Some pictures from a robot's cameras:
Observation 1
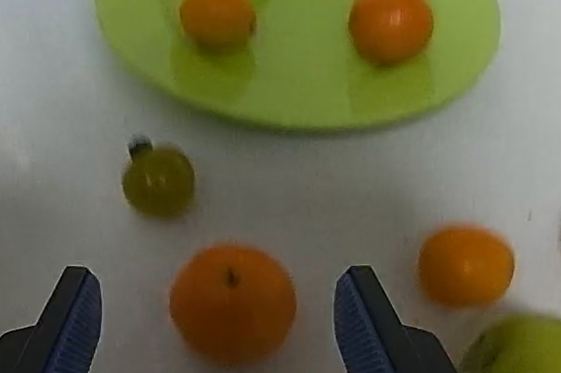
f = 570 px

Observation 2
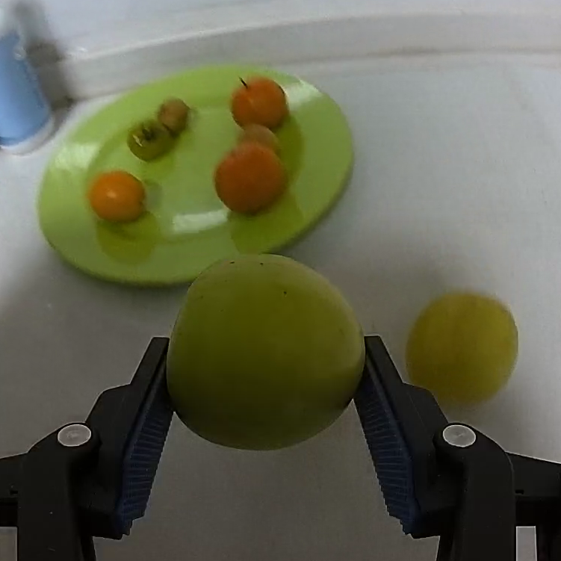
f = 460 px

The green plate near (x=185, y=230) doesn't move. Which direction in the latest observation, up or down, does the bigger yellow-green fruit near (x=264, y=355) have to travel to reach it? up
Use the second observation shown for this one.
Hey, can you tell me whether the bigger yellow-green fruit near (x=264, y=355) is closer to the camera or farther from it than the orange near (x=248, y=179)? closer
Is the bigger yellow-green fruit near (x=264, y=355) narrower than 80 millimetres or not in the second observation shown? yes
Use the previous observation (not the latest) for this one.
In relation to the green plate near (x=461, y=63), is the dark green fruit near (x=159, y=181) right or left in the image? left
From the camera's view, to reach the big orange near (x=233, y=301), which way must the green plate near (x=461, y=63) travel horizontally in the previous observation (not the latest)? left
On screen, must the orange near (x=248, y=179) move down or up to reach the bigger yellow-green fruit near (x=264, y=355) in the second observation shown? down
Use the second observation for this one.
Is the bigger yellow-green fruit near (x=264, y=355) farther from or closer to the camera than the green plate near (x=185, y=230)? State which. closer
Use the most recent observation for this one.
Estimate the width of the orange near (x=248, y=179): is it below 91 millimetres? yes
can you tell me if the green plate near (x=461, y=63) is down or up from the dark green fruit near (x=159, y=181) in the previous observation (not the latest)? up
